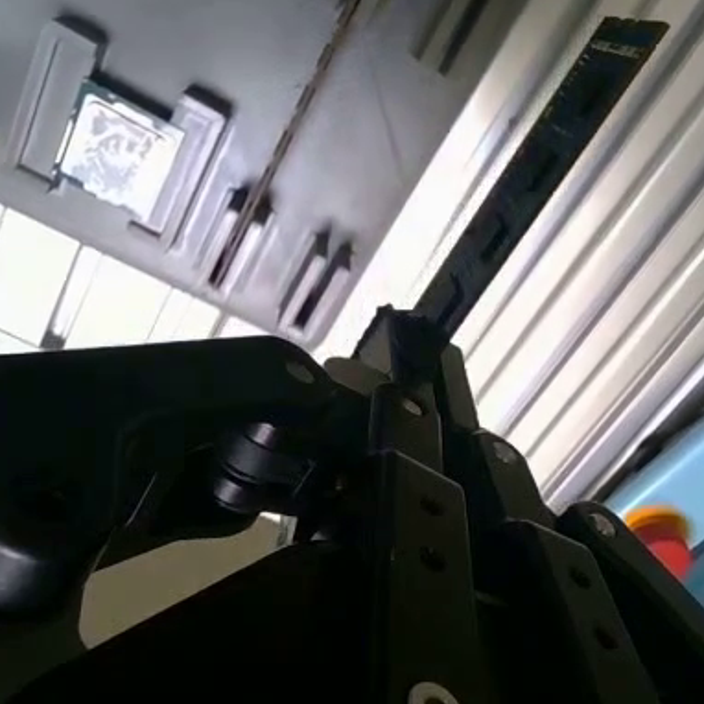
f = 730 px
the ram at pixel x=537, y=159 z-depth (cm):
15
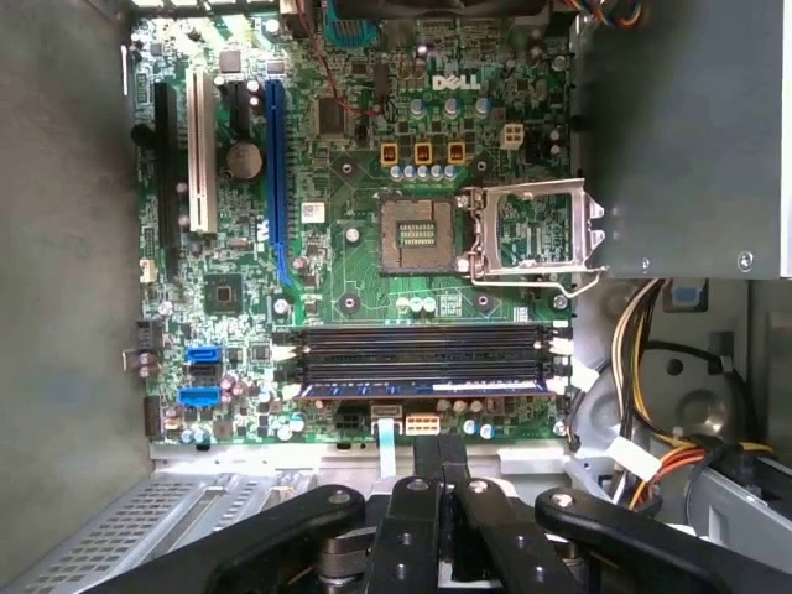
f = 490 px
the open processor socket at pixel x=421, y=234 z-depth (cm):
27
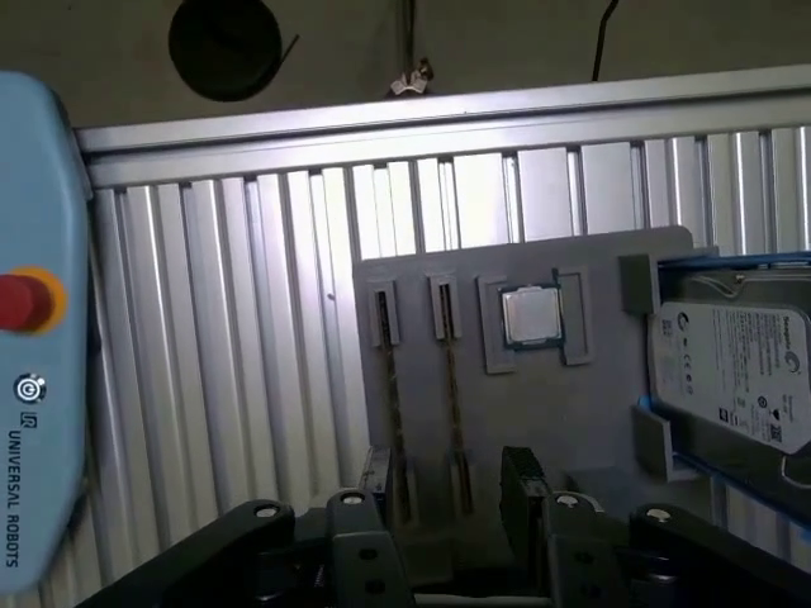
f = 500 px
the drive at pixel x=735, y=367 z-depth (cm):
22
